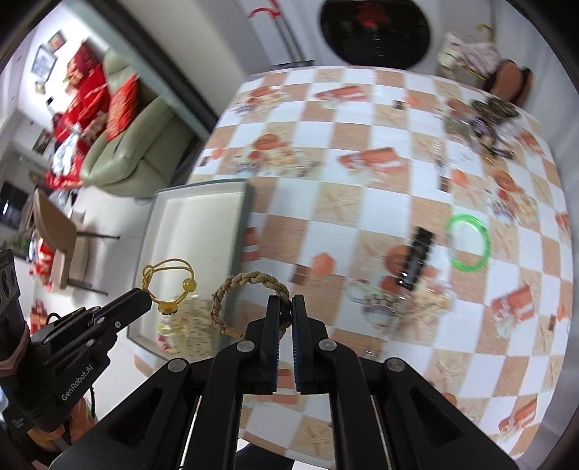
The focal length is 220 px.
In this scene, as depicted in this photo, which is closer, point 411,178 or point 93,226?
point 411,178

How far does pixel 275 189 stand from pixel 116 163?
36.79 inches

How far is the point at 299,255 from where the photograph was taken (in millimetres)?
293

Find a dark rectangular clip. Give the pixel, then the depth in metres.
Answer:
(416, 257), 0.236 metres

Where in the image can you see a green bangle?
(470, 242)

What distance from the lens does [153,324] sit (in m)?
0.334

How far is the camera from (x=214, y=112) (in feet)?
3.158

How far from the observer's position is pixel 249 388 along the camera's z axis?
0.200 feet

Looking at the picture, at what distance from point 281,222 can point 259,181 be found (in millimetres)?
86

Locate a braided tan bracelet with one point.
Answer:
(250, 293)

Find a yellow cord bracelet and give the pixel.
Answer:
[170, 286]

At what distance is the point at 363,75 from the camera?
34.3 centimetres

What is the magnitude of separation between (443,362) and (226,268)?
12.80 inches

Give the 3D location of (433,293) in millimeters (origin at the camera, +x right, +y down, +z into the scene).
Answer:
(182, 56, 224)

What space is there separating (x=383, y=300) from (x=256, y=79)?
56.3 cm

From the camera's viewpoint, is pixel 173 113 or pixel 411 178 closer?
pixel 411 178

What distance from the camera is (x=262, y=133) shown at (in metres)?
0.378

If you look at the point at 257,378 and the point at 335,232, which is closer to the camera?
the point at 257,378

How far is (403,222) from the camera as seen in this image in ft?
0.850

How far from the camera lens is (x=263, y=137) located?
1.226 ft

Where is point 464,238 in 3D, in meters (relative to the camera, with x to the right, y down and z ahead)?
(0.239, -0.012, 0.224)
